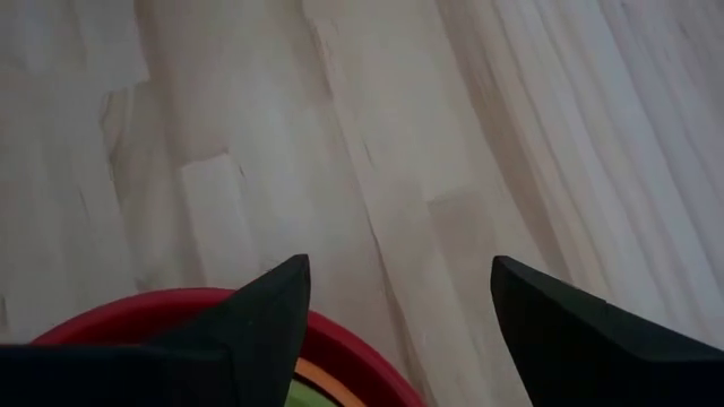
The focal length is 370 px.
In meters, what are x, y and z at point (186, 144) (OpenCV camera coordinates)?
(-0.142, -0.049, 0.293)

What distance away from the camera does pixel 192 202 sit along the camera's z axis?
11.26 inches

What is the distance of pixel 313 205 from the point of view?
290 millimetres

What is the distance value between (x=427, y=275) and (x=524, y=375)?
201mm

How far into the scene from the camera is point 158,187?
28.6 cm

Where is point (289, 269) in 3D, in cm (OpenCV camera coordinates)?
(-1.9, 1.6, 9.3)

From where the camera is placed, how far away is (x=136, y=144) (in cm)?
29.1

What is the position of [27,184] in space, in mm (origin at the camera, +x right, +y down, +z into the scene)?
(-261, -16, 282)

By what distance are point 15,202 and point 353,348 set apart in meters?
0.292

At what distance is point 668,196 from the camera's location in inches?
12.03

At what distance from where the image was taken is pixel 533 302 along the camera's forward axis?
8.2 cm

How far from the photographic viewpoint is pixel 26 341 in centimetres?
26.4

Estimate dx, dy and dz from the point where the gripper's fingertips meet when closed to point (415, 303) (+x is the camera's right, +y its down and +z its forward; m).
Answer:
(0.030, 0.057, 0.173)

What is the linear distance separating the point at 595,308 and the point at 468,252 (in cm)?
22.3

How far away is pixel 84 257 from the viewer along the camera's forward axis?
0.276 meters

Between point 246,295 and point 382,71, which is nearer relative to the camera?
point 246,295

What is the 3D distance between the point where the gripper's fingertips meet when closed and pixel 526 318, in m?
0.037

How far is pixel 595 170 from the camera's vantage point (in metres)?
0.306

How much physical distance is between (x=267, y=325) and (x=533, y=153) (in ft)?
0.958

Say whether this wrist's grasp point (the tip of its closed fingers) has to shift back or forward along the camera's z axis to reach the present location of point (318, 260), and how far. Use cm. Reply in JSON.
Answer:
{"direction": "forward", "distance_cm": 17.5}

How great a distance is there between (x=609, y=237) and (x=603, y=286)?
0.040m

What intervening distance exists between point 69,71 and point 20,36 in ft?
0.166

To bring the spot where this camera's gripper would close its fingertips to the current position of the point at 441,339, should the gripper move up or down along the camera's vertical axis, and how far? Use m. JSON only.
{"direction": "down", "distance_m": 0.084}

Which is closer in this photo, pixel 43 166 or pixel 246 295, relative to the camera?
pixel 246 295
